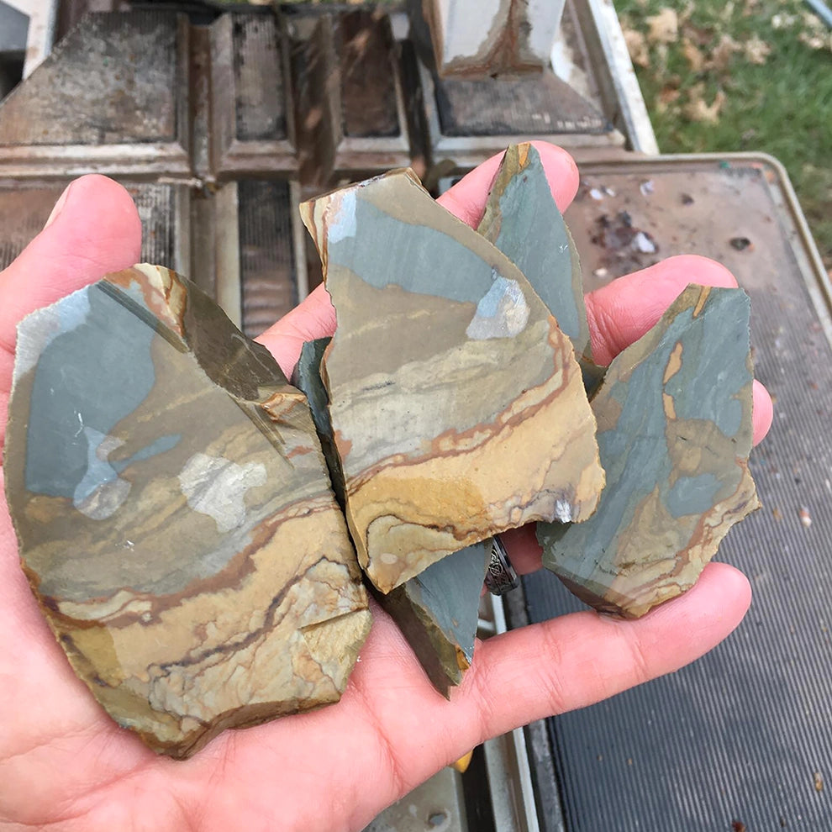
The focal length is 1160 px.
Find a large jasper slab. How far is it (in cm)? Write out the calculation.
Pixel: (443, 382)
Edges: (379, 177), (490, 534)
Apparent size = √((490 − 379)² + (534 − 177)²) = 374 px
Real size ≈ 5.2 cm
Distance from the camera = focal length × real size ÷ apparent size = 1160 × 5.2 ÷ 374 = 16.1 cm
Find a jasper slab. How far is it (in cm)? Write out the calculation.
Pixel: (176, 514)
Edges: (92, 286), (257, 719)
Apparent size = √((257 − 92)² + (719 − 286)²) = 463 px
Real size ≈ 6.3 cm
Distance from the camera = focal length × real size ÷ apparent size = 1160 × 6.3 ÷ 463 = 15.8 cm
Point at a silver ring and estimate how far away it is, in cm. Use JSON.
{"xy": [500, 570], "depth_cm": 17.6}
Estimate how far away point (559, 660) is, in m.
0.171
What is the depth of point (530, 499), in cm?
15.9
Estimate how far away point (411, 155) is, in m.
0.234
